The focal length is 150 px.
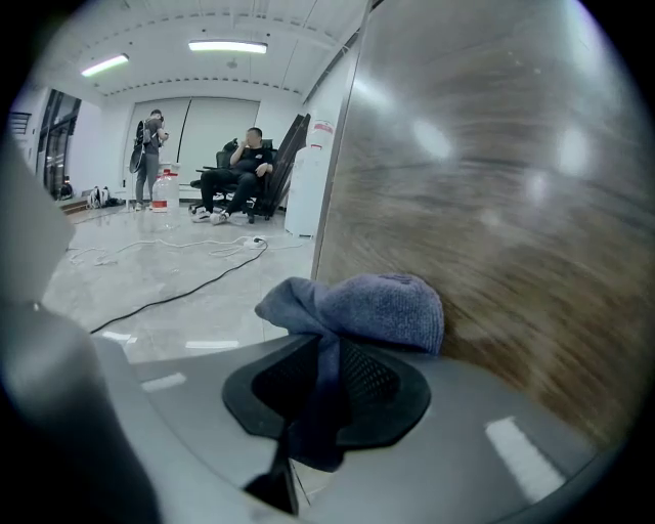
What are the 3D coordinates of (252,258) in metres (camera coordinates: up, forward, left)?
(0.011, 0.782, 0.442)

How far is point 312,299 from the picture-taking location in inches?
4.11

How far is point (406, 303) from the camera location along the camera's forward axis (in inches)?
2.97

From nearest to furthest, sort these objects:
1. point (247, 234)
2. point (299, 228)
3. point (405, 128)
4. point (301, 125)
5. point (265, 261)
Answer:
point (405, 128)
point (265, 261)
point (247, 234)
point (299, 228)
point (301, 125)

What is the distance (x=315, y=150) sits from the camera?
116.1cm

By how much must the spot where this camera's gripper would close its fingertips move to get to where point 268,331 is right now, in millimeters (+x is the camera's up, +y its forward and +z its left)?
(-148, 288, 176)

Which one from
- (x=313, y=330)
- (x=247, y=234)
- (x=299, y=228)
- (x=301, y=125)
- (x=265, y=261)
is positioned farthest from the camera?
(x=301, y=125)

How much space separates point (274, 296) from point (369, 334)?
0.247 feet

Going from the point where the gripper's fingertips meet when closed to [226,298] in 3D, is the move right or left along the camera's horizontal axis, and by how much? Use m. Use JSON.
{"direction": "left", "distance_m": 0.362}

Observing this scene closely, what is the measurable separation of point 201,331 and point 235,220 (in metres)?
1.554

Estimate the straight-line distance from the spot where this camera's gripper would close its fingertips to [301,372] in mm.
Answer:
34

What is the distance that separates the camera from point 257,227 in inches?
56.39

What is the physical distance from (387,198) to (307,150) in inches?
56.17

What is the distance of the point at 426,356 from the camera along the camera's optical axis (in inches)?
2.54

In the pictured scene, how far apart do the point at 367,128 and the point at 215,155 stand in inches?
149.27

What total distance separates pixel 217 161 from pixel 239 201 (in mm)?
1443

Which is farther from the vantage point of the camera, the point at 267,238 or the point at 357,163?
the point at 267,238

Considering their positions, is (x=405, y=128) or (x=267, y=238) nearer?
(x=405, y=128)

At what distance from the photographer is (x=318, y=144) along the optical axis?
1165mm

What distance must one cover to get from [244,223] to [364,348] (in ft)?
5.755

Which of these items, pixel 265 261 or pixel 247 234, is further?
pixel 247 234

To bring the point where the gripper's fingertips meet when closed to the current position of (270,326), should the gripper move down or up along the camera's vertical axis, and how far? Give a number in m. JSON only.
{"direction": "down", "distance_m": 0.142}

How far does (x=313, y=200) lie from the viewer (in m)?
1.340

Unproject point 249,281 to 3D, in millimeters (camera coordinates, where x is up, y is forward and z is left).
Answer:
(-89, 585, 346)

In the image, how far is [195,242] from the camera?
2.662 ft

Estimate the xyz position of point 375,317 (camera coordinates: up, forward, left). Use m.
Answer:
(-0.033, 0.083, -0.024)

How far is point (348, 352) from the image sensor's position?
0.088 meters
